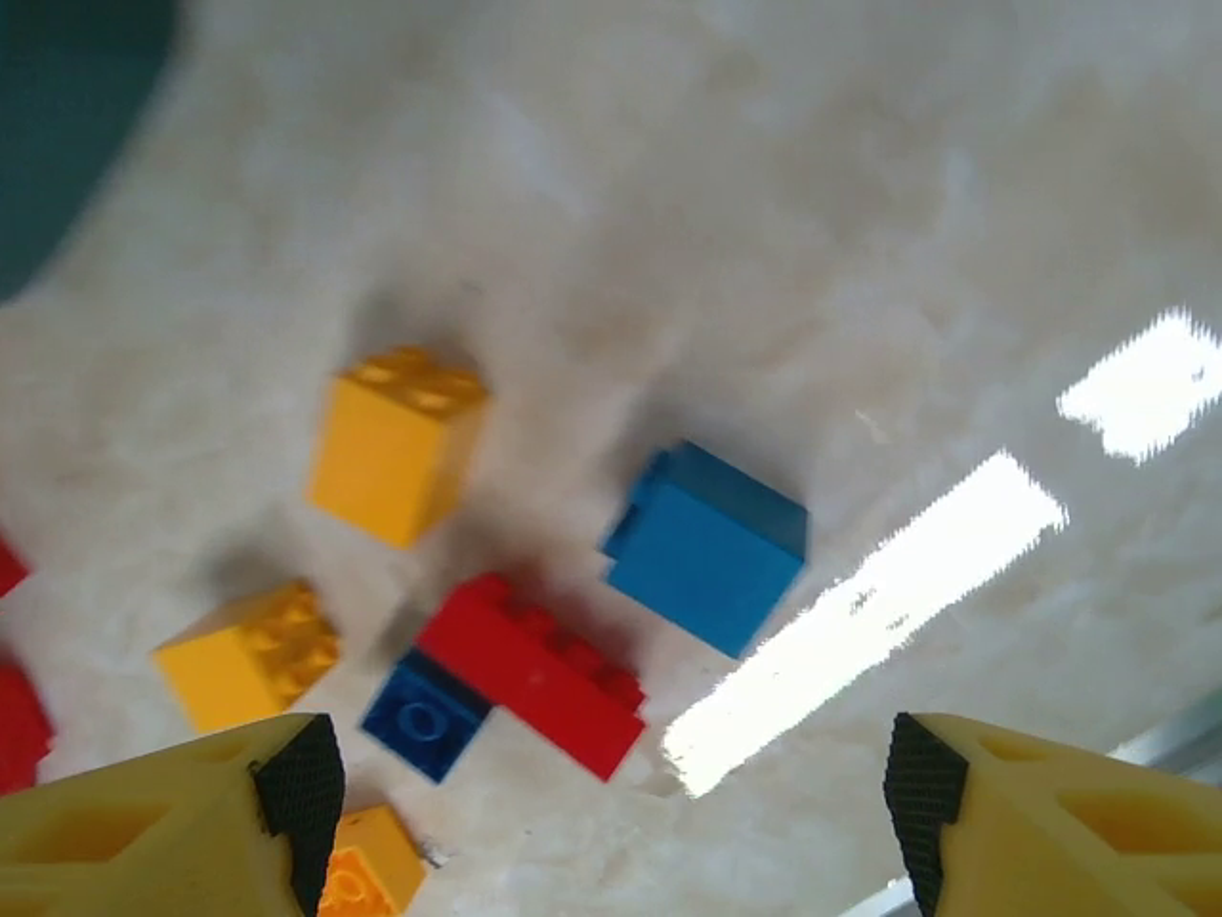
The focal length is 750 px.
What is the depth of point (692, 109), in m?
0.173
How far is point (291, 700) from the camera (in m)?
0.229
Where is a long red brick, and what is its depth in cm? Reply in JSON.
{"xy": [535, 673], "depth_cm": 19.8}
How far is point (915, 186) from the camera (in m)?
0.166
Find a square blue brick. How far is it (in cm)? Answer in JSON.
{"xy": [707, 545], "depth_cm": 17.2}
